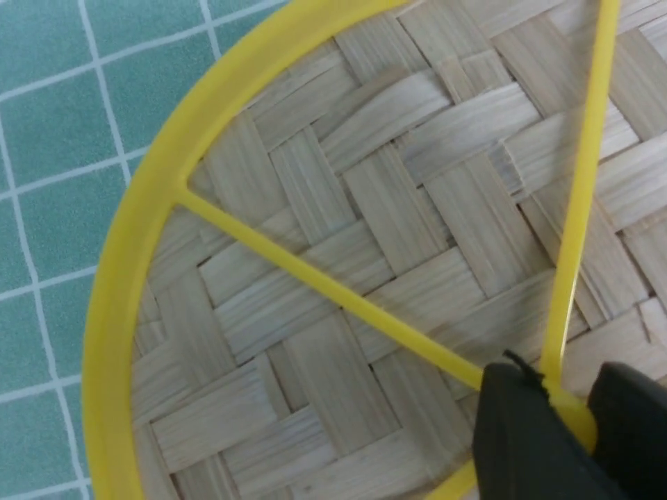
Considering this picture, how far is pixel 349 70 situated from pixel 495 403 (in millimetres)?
79

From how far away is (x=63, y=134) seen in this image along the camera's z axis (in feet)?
0.771

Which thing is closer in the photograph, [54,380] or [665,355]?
[665,355]

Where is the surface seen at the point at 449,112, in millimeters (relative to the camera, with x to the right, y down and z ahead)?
(24, -29, 135)

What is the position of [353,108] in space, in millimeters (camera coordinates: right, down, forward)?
(4, -31, 139)

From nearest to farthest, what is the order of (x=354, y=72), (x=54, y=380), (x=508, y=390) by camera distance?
(x=508, y=390)
(x=354, y=72)
(x=54, y=380)

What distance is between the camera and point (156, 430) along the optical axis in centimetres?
13.9

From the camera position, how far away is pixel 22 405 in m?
0.232

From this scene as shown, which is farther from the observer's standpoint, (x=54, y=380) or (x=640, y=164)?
(x=54, y=380)

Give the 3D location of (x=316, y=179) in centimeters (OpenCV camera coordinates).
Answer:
(-0.4, -1.6, 13.8)

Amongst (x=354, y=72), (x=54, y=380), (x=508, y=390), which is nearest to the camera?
(x=508, y=390)

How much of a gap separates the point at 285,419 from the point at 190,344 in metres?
0.027

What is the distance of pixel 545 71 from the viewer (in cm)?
13.4

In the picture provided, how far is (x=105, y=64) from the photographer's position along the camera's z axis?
237 millimetres

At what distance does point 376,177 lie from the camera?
13.6 centimetres

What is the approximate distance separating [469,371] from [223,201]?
6.6 centimetres

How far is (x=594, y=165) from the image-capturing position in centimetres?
12.8

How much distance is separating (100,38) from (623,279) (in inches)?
8.00

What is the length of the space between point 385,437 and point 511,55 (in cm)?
8.5

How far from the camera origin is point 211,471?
134 mm

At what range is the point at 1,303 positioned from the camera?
0.235 metres

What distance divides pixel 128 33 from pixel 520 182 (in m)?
0.172

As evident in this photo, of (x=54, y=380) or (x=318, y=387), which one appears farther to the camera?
(x=54, y=380)
